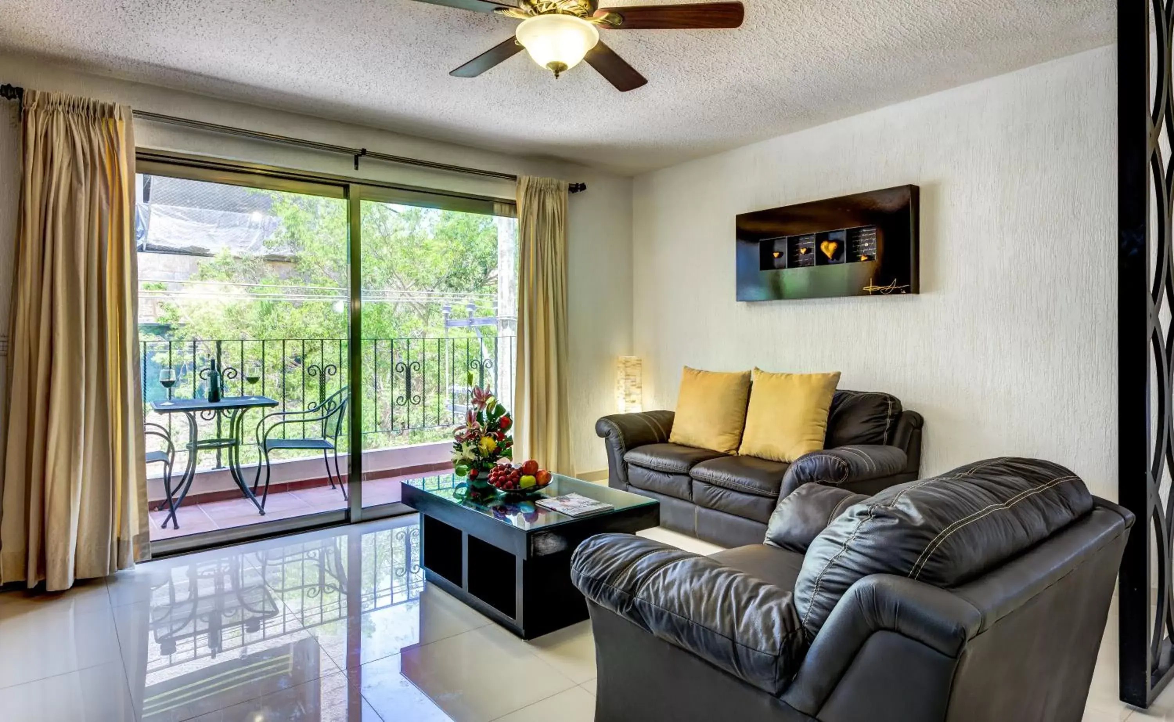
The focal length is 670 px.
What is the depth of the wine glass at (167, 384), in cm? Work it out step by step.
Edges: (167, 367), (167, 402)
Real span: about 21.7 cm
Apparent span = 402 - 367 = 35 px
Depth = focal length * real span / apparent span = 670 * 21.7 / 35 = 415.4 cm
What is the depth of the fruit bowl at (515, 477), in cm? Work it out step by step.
Edges: (487, 481), (551, 474)
Real span: about 30.0 cm
Apparent span = sqrt((551 - 487)^2 + (481 - 474)^2) = 64 px
Depth = focal length * real span / apparent span = 670 * 30.0 / 64 = 314.1 cm
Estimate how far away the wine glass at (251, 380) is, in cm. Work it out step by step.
Edges: (254, 360), (252, 396)
Real span: about 24.0 cm
Apparent span = sqrt((254 - 252)^2 + (396 - 360)^2) = 36 px
Depth = focal length * real span / apparent span = 670 * 24.0 / 36 = 446.7 cm
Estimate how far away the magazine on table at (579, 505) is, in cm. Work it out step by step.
Edges: (535, 502), (613, 506)
Real span: about 34.2 cm
Apparent span = sqrt((613 - 535)^2 + (506 - 502)^2) = 78 px
Depth = focal length * real span / apparent span = 670 * 34.2 / 78 = 293.8 cm
